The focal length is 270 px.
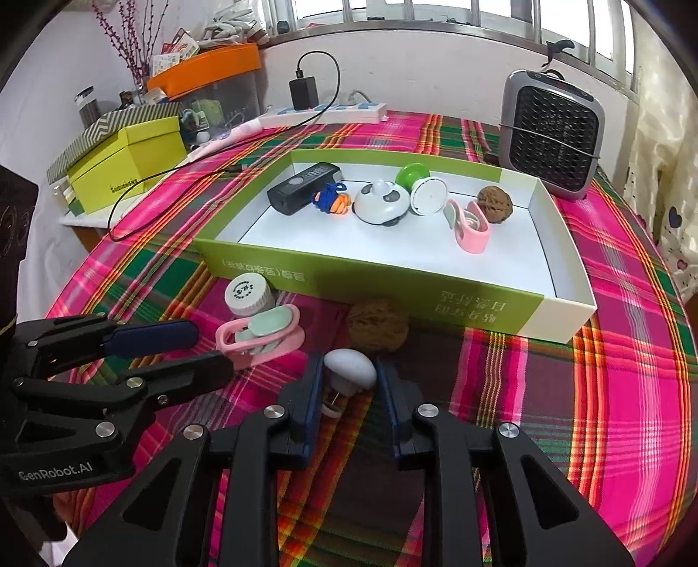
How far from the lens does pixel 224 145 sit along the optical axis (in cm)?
39.0

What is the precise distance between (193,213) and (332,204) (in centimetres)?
16.6

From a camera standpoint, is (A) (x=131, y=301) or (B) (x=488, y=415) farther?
(A) (x=131, y=301)

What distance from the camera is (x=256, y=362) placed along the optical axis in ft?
0.43

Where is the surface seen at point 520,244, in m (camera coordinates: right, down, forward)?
(0.133, -0.037, 0.173)

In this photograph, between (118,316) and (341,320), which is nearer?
(341,320)

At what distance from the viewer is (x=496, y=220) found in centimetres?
18.2

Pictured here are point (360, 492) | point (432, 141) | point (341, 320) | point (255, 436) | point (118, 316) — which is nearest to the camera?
point (255, 436)

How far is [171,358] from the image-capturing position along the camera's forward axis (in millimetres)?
140

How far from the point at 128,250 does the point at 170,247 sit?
0.266 ft

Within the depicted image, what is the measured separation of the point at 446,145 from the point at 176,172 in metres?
0.43

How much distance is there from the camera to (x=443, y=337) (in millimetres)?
134

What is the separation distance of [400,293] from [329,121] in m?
0.41

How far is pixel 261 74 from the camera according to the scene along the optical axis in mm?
501

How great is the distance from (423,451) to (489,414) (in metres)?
0.06

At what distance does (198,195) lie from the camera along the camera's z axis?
0.28 m

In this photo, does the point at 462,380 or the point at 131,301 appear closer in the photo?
the point at 462,380

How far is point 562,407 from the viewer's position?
9.8 centimetres

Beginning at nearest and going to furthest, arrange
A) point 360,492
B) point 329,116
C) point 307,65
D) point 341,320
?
point 360,492, point 341,320, point 329,116, point 307,65

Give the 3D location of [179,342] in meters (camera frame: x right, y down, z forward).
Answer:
(-0.098, 0.029, 0.133)

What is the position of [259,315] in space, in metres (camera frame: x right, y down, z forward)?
(-0.044, 0.011, 0.129)

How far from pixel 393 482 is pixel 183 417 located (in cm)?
11.2

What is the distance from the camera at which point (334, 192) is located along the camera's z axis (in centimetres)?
20.4
